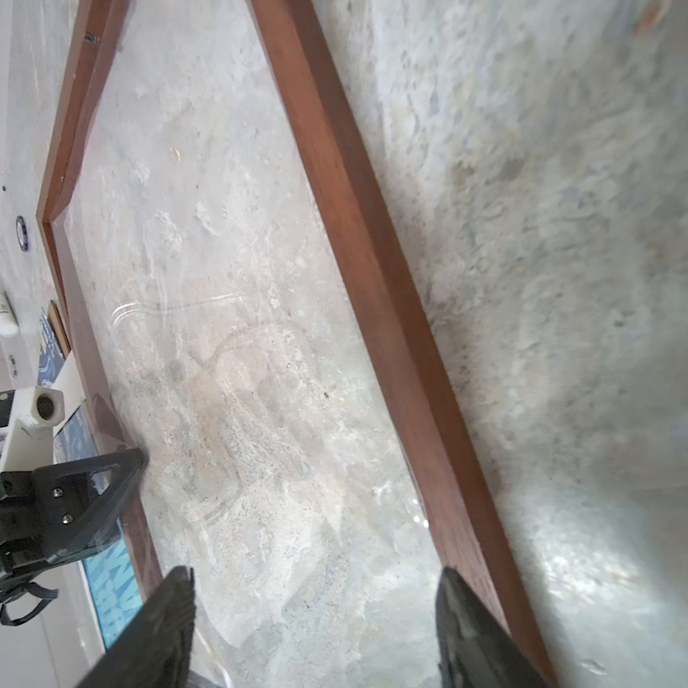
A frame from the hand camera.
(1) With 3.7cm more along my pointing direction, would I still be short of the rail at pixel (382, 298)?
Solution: Yes
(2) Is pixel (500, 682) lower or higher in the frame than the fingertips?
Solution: Lower
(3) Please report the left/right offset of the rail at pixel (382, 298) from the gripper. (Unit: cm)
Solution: 2.2cm right
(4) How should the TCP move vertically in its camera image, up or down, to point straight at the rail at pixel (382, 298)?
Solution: Up
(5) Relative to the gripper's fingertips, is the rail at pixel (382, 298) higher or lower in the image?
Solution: Higher
